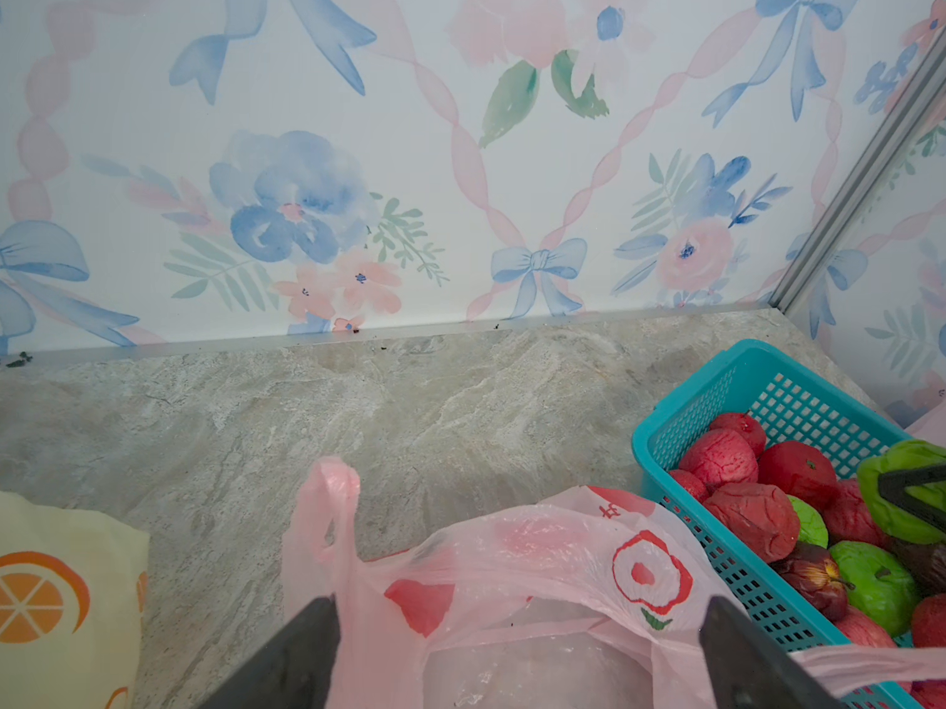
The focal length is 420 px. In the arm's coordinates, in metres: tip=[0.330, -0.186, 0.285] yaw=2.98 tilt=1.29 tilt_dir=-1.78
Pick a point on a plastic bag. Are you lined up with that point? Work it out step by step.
Plastic bag: pixel (36, 572)
Spot straight below the gripper: below the image
Error right in the image ~ -0.223 m
Error up in the image ~ 0.055 m
Image right, in the arm's axes = (cos(yaw), sin(yaw)) = (cos(2.98), sin(2.98)) = (-0.987, 0.161)
Image up, in the arm's axes = (-sin(yaw), cos(yaw)) = (-0.161, -0.987)
Move = error right * image right + error up * image up = -0.223 * (-0.987, 0.161) + 0.055 * (-0.161, -0.987) = (0.211, -0.090) m
New position = tip + move = (0.330, -0.186) + (0.211, -0.090) = (0.541, -0.276) m
Length of the move = sqrt(0.211**2 + (-0.090)**2) = 0.229 m
Lined up (within 0.02 m)? 0.229 >= 0.02, so no
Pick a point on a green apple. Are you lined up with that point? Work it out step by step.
Green apple: pixel (883, 590)
Spot straight below the gripper: below the image
Error right in the image ~ 0.335 m
Error up in the image ~ 0.104 m
Image right, in the arm's axes = (cos(yaw), sin(yaw)) = (cos(2.98), sin(2.98)) = (-0.987, 0.161)
Image up, in the arm's axes = (-sin(yaw), cos(yaw)) = (-0.161, -0.987)
Move = error right * image right + error up * image up = 0.335 * (-0.987, 0.161) + 0.104 * (-0.161, -0.987) = (-0.347, -0.049) m
New position = tip + move = (0.330, -0.186) + (-0.347, -0.049) = (-0.017, -0.235) m
Length of the move = sqrt((-0.347)**2 + (-0.049)**2) = 0.350 m
Lined up (within 0.02 m)? 0.350 >= 0.02, so no
